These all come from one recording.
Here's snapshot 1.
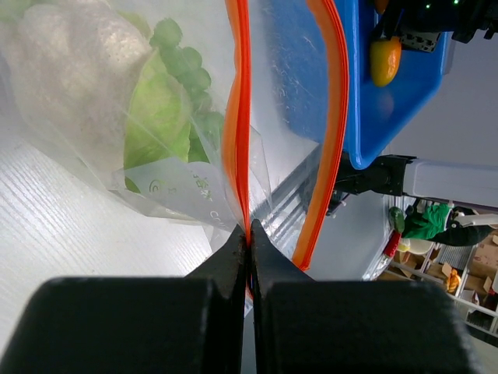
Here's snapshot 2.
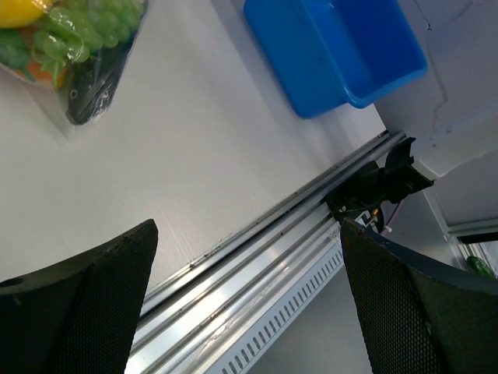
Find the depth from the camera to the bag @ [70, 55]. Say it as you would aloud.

Twenty-seven centimetres.

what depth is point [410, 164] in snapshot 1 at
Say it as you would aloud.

Forty-seven centimetres.

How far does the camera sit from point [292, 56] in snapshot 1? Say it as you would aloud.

Forty-two centimetres.

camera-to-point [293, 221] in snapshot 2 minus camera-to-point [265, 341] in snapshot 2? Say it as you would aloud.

Nine centimetres.

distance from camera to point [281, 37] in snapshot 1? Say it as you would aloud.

Forty-one centimetres.

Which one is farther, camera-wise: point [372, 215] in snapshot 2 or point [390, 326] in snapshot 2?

Point [372, 215] in snapshot 2.

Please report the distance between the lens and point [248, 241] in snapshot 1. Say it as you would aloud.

Twelve centimetres.

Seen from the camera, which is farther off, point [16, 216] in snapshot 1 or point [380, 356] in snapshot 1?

Point [16, 216] in snapshot 1.

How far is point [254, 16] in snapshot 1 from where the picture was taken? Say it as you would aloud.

Thirty-eight centimetres.

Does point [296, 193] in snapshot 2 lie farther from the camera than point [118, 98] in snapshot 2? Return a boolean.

True

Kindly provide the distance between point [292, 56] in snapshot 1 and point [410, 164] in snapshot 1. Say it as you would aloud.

Twenty-five centimetres.

